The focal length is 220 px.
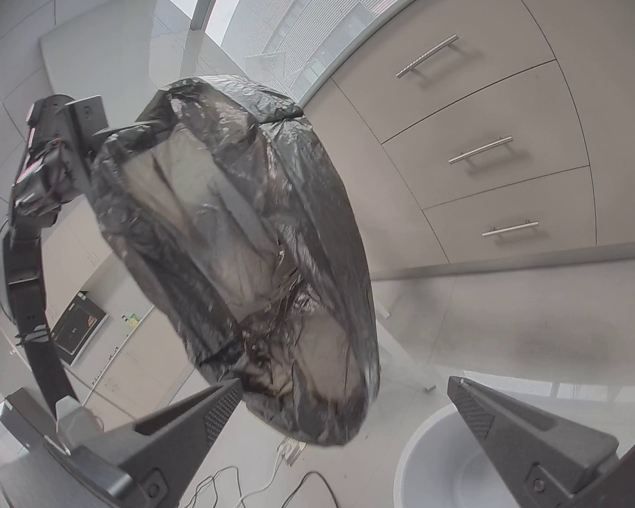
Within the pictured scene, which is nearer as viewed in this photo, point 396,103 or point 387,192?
point 396,103

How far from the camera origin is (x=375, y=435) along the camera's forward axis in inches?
18.78

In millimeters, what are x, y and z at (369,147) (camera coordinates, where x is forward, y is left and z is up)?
(560, -138, 295)

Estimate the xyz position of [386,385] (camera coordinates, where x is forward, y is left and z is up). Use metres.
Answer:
(0.599, -0.213, -0.416)

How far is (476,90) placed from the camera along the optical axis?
0.306 meters

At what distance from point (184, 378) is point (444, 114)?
2.989 metres

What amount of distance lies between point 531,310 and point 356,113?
2.349ft

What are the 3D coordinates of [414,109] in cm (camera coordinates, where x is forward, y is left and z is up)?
(41.7, -21.1, 33.3)

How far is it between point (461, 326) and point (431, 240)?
0.292 m

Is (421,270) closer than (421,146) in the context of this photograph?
No

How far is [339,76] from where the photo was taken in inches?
18.09

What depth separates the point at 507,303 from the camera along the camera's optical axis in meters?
0.494

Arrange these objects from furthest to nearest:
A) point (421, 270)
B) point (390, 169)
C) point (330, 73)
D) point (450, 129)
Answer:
point (421, 270) > point (390, 169) > point (330, 73) > point (450, 129)

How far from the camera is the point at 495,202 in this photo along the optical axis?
434 millimetres

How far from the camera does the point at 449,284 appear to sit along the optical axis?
72.7 centimetres

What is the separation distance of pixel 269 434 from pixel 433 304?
2.805 ft

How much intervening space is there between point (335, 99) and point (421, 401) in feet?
2.774

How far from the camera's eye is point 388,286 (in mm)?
999

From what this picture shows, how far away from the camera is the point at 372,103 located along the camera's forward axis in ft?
1.527

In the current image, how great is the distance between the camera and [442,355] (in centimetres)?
54.0

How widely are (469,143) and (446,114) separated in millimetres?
84

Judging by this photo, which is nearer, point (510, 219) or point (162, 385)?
point (510, 219)

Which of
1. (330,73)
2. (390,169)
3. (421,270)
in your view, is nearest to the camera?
(330,73)
